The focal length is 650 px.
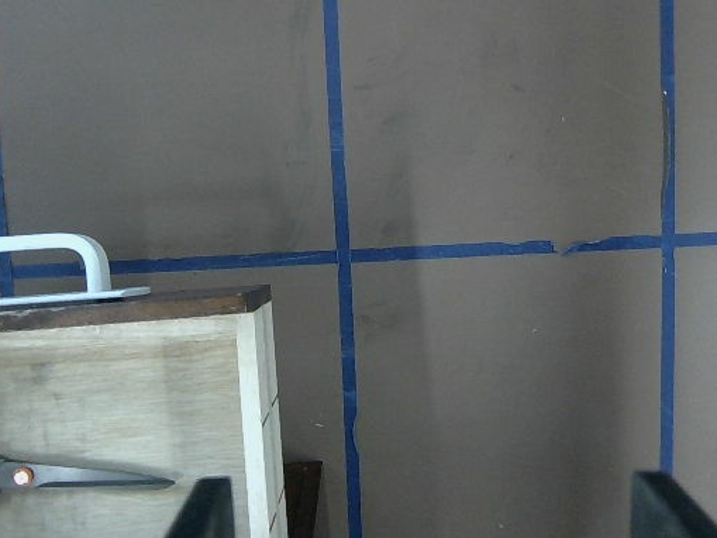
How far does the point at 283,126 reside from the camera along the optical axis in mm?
465

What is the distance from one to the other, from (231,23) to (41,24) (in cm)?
13.3

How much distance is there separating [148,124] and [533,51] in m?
0.279

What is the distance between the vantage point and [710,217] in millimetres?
468

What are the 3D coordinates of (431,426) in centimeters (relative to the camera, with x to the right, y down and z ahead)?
(5.5, 11.8, 49.3)

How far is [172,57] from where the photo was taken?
1.506 feet

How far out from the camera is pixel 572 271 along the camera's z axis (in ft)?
1.560

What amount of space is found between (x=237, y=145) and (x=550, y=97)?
0.227 metres

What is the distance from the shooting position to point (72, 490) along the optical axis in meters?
0.373

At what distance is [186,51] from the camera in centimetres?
45.8

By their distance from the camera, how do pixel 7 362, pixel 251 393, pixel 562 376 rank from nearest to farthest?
pixel 251 393
pixel 7 362
pixel 562 376

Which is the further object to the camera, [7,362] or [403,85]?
[403,85]

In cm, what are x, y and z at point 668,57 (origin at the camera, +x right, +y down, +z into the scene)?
(22.2, -15.2, 45.3)

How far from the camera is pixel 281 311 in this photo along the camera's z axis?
19.03 inches

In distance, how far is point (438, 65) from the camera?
0.457 meters

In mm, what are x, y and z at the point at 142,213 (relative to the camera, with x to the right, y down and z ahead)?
(-155, -40, 475)

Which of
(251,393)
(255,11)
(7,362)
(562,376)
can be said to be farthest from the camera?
(562,376)

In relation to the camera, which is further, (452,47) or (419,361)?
(419,361)

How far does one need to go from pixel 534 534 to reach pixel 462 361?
14.8 cm

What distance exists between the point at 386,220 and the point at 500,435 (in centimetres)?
18.5

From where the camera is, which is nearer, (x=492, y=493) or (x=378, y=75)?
(x=378, y=75)

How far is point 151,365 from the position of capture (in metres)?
0.369

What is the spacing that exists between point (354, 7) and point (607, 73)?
18.7 cm
